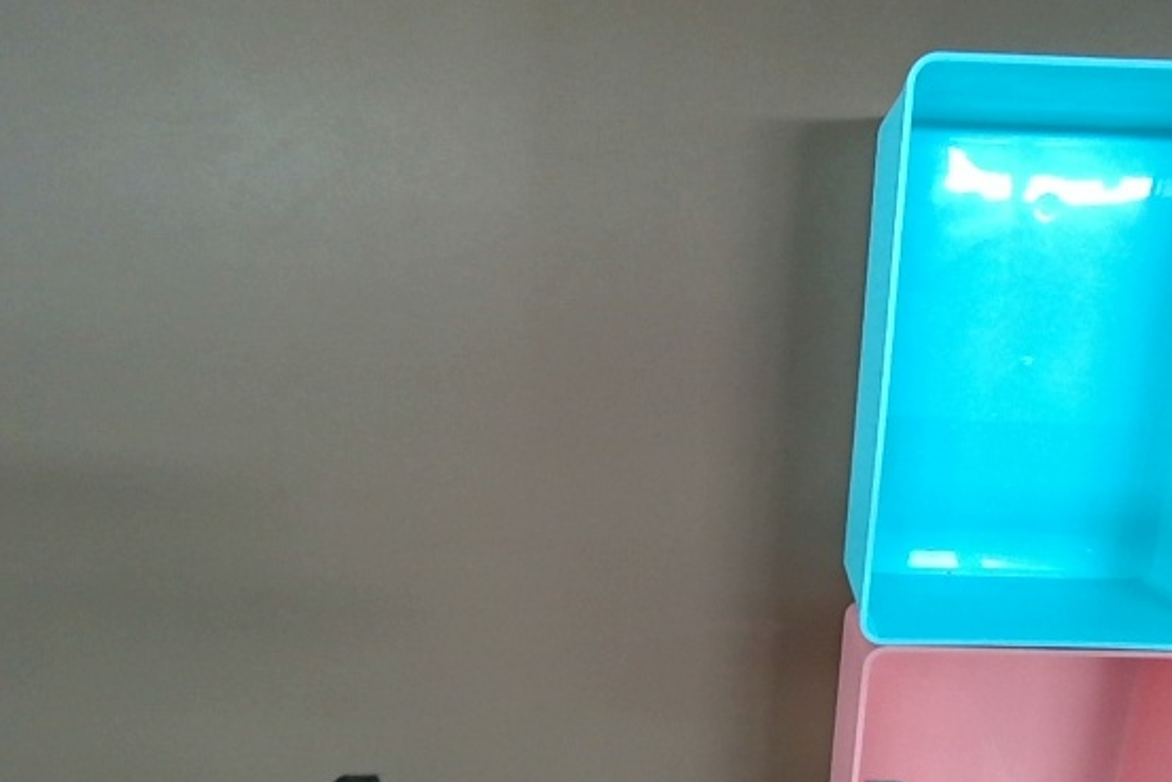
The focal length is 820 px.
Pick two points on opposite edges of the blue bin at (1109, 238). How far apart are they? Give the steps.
True span ≈ 31.9 cm
Opposite edges: (1077, 646), (1124, 61)
Apparent span = √((1124 - 1077)² + (646 - 61)²) = 587 px
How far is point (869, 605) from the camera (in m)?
0.533
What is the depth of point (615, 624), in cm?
58.7
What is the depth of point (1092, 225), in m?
0.520
